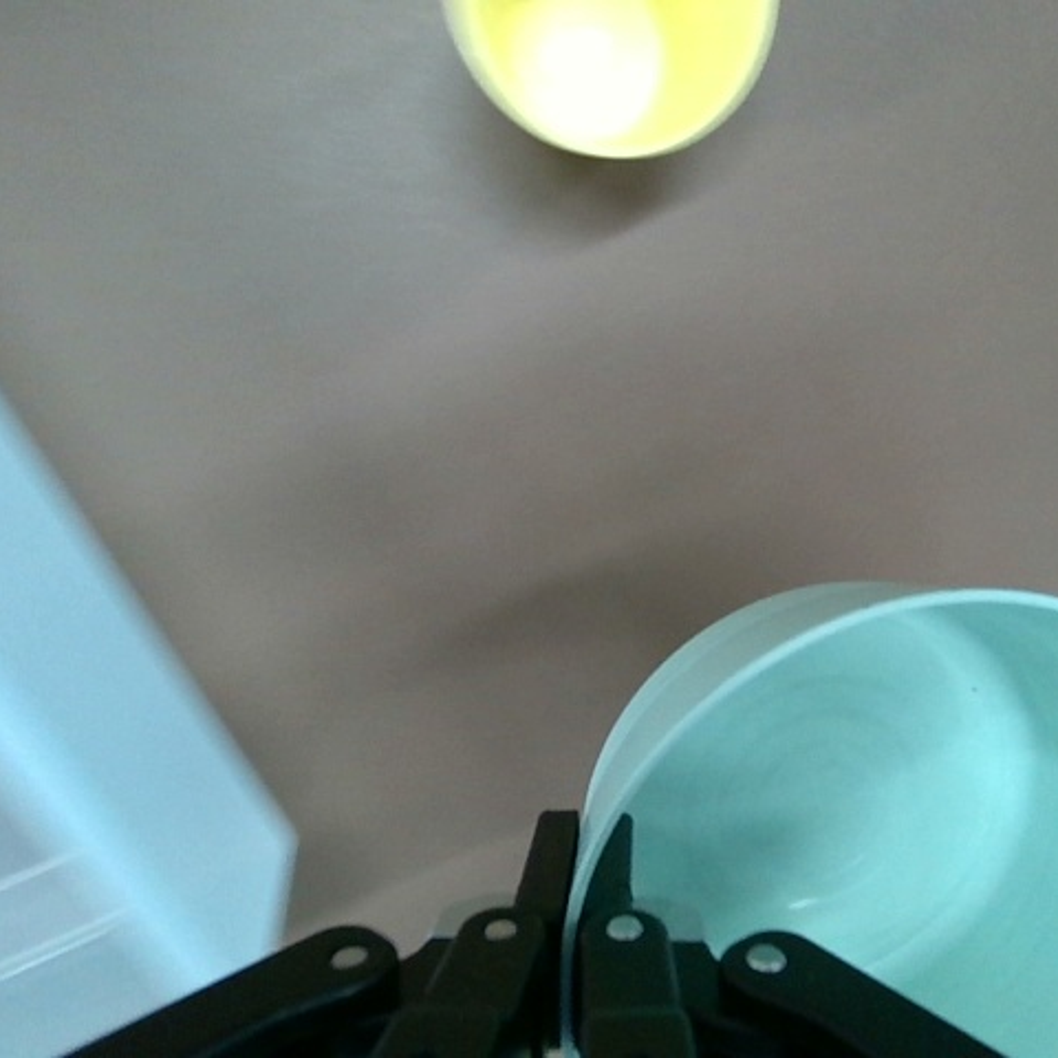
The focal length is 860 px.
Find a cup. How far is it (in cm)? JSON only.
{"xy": [609, 78], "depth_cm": 27.0}
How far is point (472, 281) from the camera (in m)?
0.292
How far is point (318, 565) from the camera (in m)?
0.317
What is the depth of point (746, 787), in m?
0.180
